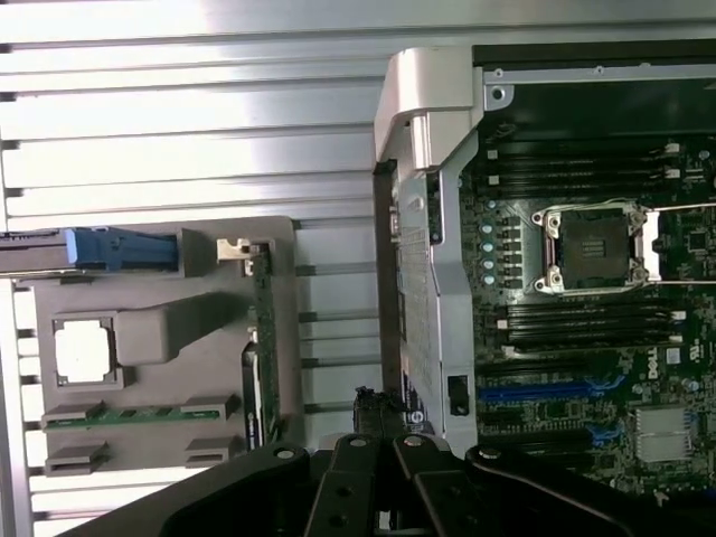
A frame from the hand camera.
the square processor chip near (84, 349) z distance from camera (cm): 35.3
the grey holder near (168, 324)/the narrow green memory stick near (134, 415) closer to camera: grey holder
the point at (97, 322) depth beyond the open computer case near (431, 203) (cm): 12.8
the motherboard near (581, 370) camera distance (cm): 36.7
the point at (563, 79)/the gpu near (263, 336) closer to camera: point at (563, 79)
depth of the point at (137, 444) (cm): 37.2
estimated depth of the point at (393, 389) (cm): 36.7
